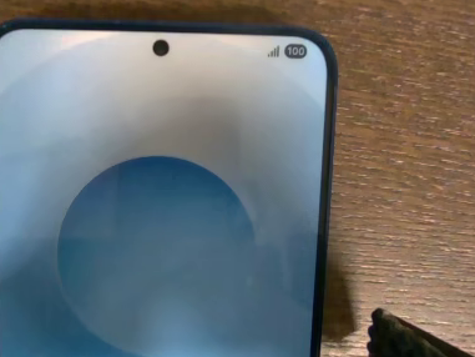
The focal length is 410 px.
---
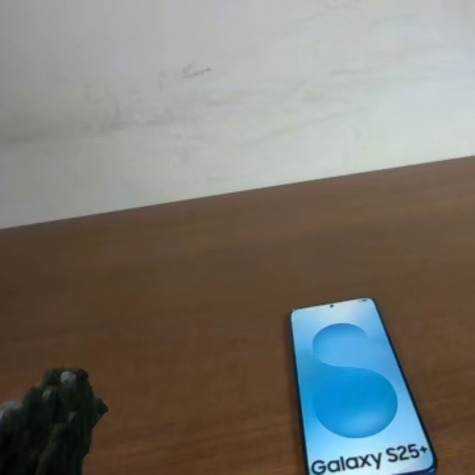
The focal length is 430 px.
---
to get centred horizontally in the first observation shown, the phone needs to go right.
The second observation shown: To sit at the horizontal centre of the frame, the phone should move left.
